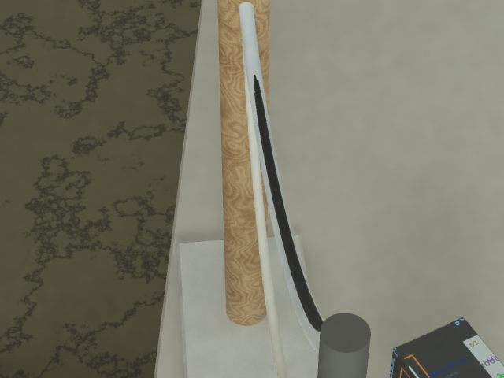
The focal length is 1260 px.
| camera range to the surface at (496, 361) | 22 inches |
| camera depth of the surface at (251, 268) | 30 inches |
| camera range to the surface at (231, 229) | 29 inches |
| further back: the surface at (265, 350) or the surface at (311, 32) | The surface at (311, 32) |
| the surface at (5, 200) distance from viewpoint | 75 inches |
